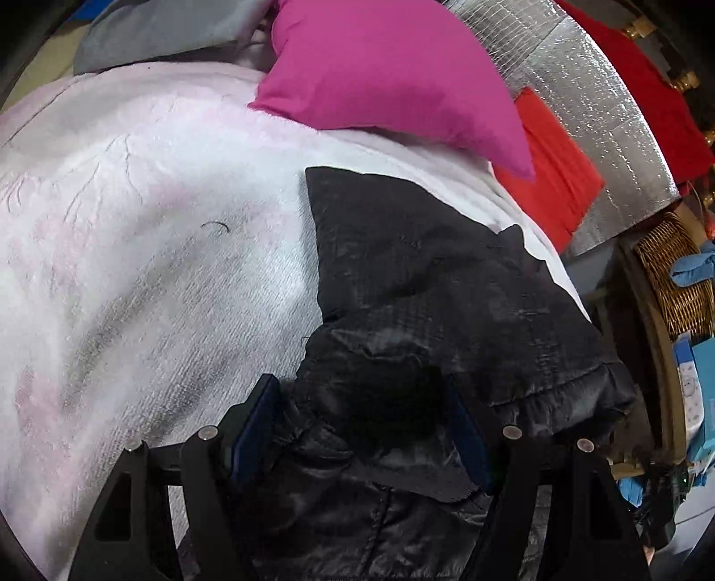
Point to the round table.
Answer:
not in view
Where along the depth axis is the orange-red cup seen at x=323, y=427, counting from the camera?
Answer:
no orange-red cup visible
Tell me how far into the scene the point at x=175, y=412 sits, measured from the camera.
Answer:
10.1 centimeters
Do you see a pale pink blanket anywhere? (yes/no)
Answer:
yes
